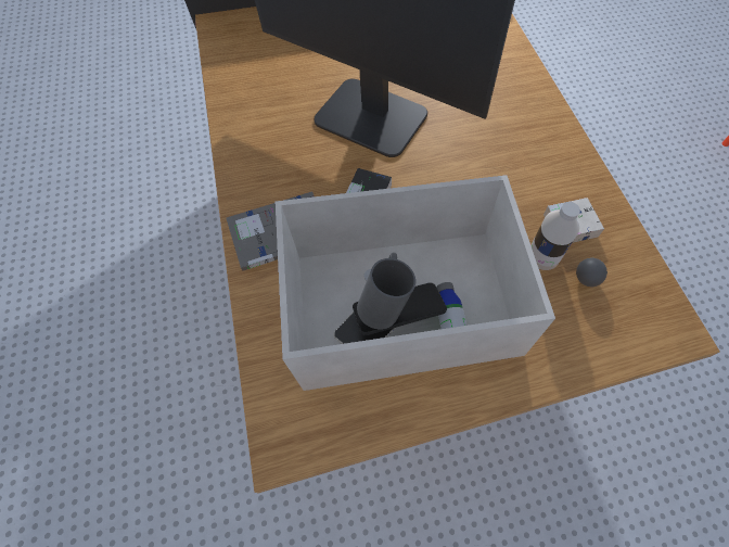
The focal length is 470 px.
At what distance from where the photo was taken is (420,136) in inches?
40.60

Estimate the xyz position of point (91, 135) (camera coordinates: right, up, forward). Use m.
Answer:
(-1.065, 0.545, 1.951)

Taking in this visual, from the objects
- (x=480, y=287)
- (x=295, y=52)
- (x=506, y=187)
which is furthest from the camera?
(x=295, y=52)

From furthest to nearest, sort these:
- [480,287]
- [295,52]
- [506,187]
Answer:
[295,52], [480,287], [506,187]

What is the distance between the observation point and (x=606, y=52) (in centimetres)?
208.4

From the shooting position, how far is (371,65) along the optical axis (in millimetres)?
931

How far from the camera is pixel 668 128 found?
1.852m

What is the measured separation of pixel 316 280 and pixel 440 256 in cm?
23.9

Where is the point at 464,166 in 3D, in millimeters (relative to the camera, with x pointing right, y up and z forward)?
(217, 229, 986)

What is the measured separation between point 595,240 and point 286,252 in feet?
1.953

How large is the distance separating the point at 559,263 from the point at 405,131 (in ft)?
1.436

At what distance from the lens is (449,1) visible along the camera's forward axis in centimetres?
73.3

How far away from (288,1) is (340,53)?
5.14 inches

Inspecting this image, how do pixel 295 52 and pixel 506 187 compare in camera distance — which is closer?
pixel 506 187

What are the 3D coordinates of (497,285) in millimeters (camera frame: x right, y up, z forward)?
(248, -23, 847)

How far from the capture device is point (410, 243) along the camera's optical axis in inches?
35.35

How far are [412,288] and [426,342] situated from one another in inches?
3.34

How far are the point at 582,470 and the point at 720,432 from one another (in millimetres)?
450

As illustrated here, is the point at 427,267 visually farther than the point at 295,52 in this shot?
No

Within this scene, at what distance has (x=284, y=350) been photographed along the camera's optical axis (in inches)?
25.07

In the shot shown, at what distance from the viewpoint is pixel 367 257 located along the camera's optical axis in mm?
889

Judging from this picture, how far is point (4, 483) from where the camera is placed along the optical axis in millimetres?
1359
